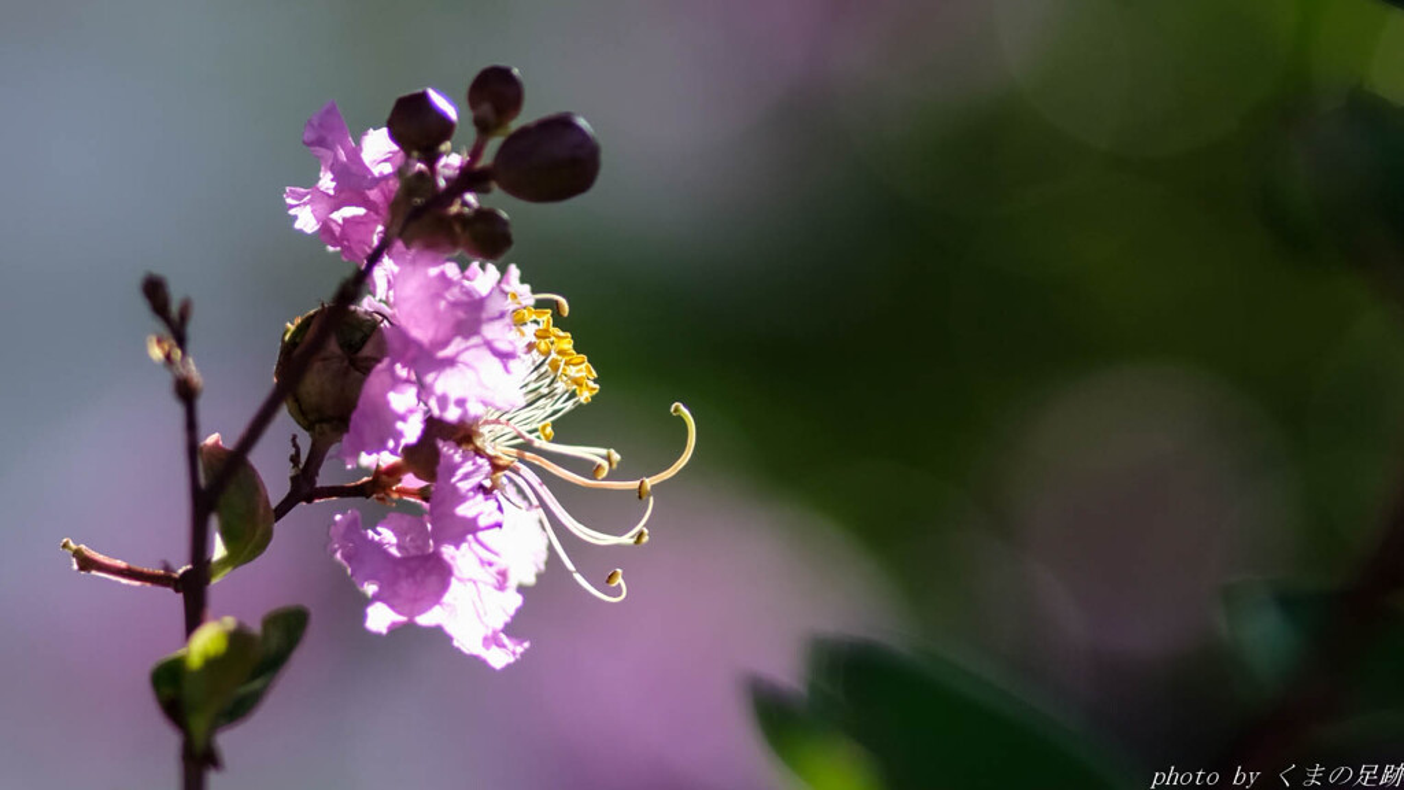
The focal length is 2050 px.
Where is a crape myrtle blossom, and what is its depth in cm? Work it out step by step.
Location: (455, 420)
Edge pixels: (333, 104), (518, 653)
Span in the image = sqrt((518 - 333)^2 + (653 - 104)^2) = 579 px
True span ≈ 3.9 cm
Depth = focal length * true span / span in the image = 2050 * 3.9 / 579 = 13.8 cm
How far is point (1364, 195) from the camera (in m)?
0.159
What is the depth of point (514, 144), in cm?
11.9
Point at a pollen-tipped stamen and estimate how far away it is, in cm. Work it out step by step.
Location: (621, 484)
Edge pixels: (505, 451), (691, 453)
Span in the image = sqrt((691 - 505)^2 + (453 - 451)^2) = 186 px
True span ≈ 1.4 cm
Depth = focal length * true span / span in the image = 2050 * 1.4 / 186 = 15.4 cm
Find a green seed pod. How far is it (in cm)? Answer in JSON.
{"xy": [332, 370], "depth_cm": 12.8}
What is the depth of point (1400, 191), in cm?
15.7
